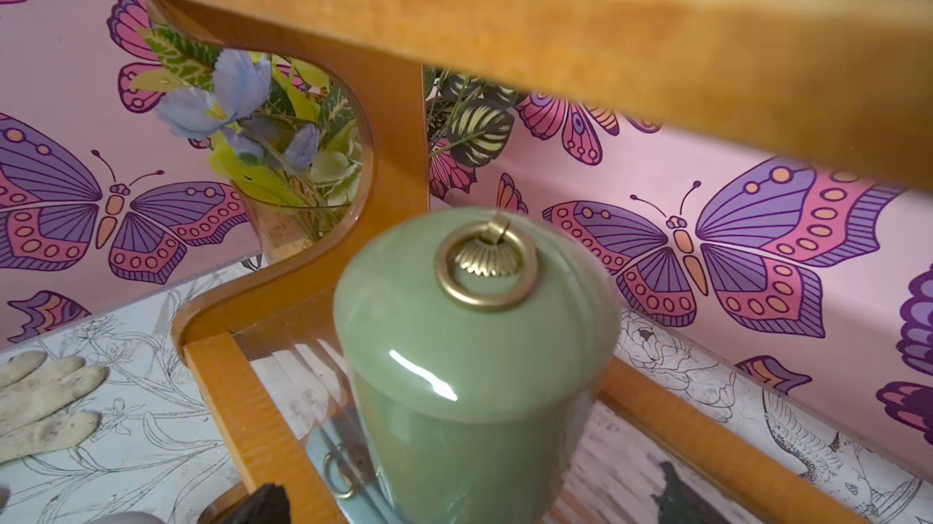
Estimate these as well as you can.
### To nest the pale glove at (x=24, y=425) onto the sage green tea canister at (x=476, y=311), which horizontal direction must the pale glove at (x=24, y=425) move as the camera sees it: right or left?
Right.

### If the sage green tea canister at (x=476, y=311) is dragged toward the pale glove at (x=24, y=425), which side of the sage green tea canister at (x=476, y=311) trails, right or left?
Right.

### Reading the photo row by row from the bottom, which of the pale glove at (x=24, y=425) or the sage green tea canister at (x=476, y=311) would you reach first?
The pale glove.

### To make 'the sage green tea canister at (x=476, y=311) is ___ the camera than the pale glove at (x=24, y=425)' false, which would you put in the blank, farther from or closer to?
Farther from.

